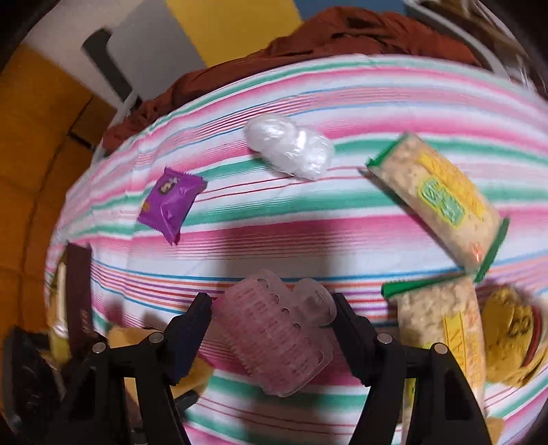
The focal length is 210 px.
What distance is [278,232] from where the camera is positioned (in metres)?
0.148

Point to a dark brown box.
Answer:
[79, 291]

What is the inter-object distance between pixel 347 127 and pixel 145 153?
28.9cm

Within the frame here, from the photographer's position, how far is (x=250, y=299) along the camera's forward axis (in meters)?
0.112

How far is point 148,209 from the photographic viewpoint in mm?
174

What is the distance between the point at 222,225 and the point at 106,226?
0.759 ft

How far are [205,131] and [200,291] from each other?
180 mm

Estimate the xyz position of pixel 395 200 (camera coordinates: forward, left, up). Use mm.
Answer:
(123, -85, 27)

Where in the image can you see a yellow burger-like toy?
(514,332)

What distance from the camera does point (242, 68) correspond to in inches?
9.14

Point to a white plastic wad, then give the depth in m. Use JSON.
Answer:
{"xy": [289, 151], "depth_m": 0.138}

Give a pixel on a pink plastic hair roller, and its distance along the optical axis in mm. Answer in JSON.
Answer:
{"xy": [274, 335], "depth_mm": 99}

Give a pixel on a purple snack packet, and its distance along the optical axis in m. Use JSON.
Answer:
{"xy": [171, 204], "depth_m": 0.172}

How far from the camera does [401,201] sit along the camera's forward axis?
0.121 m

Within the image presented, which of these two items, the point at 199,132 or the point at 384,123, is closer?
the point at 384,123

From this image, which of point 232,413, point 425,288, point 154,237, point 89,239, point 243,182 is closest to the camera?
point 425,288

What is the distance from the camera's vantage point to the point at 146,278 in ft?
0.617

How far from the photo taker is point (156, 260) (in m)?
0.189

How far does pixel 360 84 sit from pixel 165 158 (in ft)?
0.800

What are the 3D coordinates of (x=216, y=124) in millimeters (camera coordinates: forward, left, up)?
(214, 61, 133)

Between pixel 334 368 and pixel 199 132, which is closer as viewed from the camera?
pixel 334 368

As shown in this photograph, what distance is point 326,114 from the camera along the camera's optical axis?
16.1 cm
